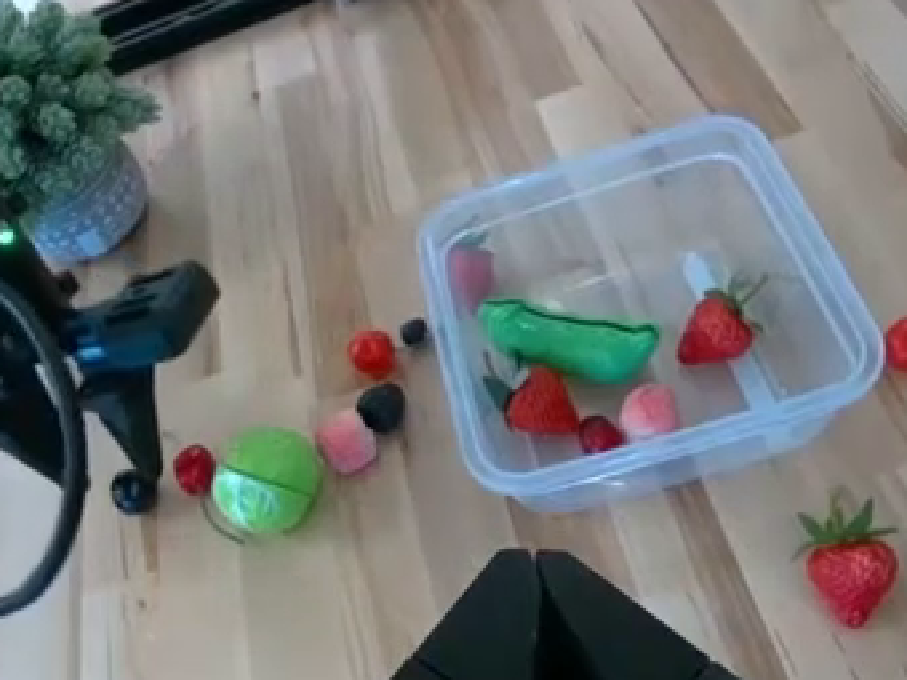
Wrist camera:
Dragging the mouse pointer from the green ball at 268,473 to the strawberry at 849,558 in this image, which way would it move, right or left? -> Right
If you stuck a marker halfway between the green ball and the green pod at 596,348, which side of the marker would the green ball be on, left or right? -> Left
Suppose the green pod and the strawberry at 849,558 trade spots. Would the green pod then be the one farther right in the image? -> Yes
